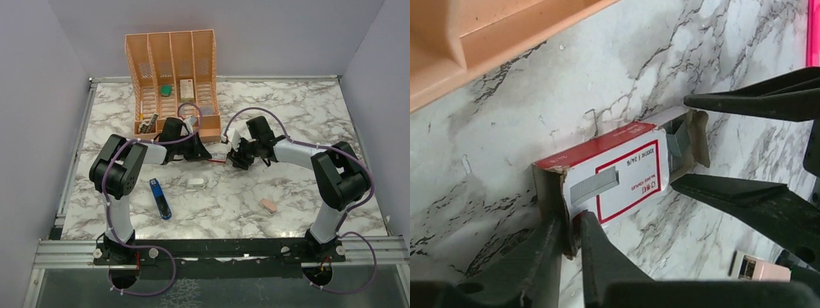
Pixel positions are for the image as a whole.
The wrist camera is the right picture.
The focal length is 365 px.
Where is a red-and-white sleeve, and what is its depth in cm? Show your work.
Pixel: (612, 175)
Opposite edges: (592, 139), (622, 216)
Apparent size = √((622 - 592)² + (216 - 139)²) = 83 px
Actual size ≈ 3.7 cm
Depth = focal length · actual size / apparent size = 365 · 3.7 / 83 = 16.3 cm
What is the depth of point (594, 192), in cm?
14.8
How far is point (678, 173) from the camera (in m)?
0.211
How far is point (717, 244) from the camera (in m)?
0.309
